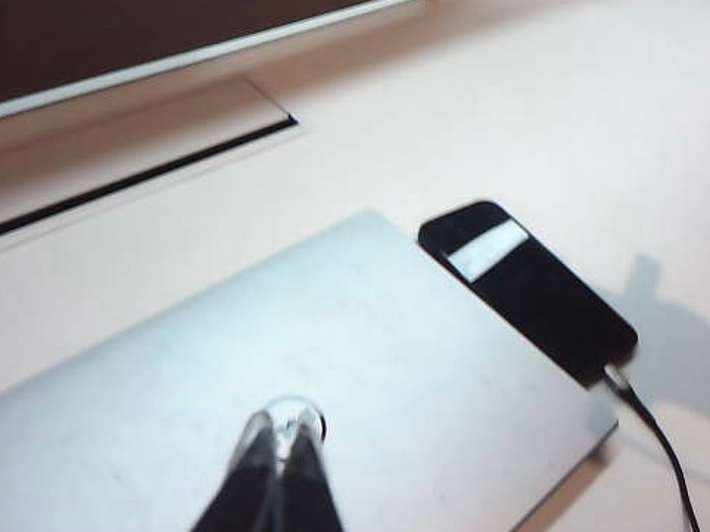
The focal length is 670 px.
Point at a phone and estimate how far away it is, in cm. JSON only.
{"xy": [528, 286], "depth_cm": 48.4}
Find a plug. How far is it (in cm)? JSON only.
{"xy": [623, 385], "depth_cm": 43.9}
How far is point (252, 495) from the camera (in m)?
0.082
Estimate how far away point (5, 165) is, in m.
0.541
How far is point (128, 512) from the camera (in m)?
0.331
